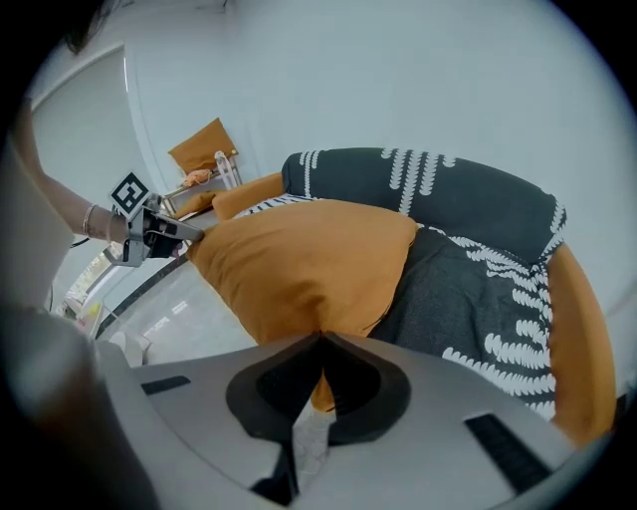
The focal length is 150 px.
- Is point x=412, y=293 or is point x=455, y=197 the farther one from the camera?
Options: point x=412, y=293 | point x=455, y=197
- point x=455, y=197
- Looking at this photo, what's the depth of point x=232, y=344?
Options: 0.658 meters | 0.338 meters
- 0.658 meters
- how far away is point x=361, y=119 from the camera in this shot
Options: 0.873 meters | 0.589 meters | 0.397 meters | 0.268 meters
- 0.589 meters
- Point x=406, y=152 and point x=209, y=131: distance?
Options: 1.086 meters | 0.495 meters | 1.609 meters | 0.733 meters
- 1.609 meters
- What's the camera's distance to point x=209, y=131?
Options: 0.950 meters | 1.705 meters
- 0.950 meters
